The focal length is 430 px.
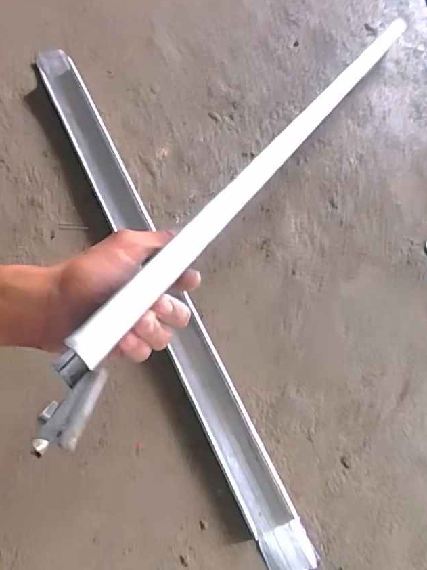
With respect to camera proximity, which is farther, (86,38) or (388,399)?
(86,38)

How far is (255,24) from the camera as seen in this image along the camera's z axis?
0.646 meters

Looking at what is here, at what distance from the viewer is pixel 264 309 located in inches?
20.63

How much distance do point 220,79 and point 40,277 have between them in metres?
0.476

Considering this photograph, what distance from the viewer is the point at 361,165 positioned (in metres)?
0.588

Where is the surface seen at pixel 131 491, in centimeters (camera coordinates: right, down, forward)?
(-8.7, 21.5, 43.9)

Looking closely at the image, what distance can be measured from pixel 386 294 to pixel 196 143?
1.012 feet

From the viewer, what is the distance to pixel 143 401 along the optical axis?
0.465 meters

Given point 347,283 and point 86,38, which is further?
point 86,38

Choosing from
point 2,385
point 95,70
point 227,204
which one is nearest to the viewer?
point 227,204

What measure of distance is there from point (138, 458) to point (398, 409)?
11.36 inches

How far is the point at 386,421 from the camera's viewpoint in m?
0.487

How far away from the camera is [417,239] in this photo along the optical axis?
0.567 m

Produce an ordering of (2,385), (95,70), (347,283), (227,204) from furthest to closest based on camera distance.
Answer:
(95,70)
(347,283)
(2,385)
(227,204)

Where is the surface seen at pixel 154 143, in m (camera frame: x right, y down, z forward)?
(-0.081, -0.191, 0.577)

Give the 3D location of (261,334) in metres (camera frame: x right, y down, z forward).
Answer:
(0.055, 0.058, 0.513)

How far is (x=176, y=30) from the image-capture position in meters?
0.633

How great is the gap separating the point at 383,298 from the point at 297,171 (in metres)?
0.191

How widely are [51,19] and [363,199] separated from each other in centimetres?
53.8

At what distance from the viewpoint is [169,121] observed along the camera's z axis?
0.585 m

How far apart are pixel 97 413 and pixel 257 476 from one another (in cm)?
18.0

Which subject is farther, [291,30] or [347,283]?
[291,30]

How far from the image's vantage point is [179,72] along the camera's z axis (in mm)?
612
